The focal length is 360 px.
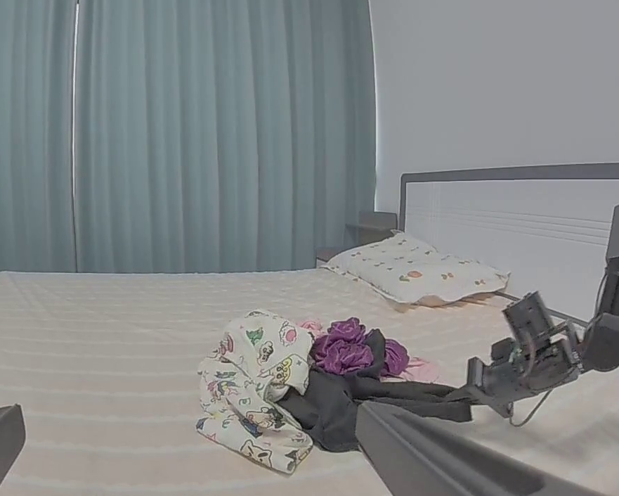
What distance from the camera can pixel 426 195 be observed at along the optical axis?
1681 millimetres

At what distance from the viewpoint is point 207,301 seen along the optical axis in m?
1.17

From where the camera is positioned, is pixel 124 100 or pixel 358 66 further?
pixel 358 66

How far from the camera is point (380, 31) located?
194.9 cm

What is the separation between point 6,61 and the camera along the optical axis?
1.33m

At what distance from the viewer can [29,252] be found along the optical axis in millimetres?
1541

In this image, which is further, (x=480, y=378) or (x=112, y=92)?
(x=112, y=92)

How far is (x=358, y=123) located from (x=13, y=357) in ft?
6.62

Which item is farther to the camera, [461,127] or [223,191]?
[223,191]

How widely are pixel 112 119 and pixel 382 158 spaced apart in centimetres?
149.5

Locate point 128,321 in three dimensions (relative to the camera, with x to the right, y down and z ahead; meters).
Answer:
(-0.485, 0.210, 0.907)

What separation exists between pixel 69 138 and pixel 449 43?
73.72 inches

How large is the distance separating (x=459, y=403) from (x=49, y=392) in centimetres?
67.2

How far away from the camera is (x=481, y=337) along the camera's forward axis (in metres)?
0.96

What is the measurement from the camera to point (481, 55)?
131.1 centimetres

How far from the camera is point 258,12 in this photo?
1.80 metres

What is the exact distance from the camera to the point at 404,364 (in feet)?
2.49

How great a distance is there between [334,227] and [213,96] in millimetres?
998

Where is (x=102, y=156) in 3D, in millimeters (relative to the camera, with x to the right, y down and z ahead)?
(-1037, -480, 1622)

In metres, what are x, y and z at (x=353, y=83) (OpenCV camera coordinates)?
(0.289, -0.937, 2.056)

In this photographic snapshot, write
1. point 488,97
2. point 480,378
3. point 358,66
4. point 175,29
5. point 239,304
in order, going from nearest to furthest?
1. point 480,378
2. point 239,304
3. point 488,97
4. point 175,29
5. point 358,66

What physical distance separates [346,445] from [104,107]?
1838mm

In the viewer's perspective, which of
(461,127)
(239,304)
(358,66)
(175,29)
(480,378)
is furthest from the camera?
(358,66)
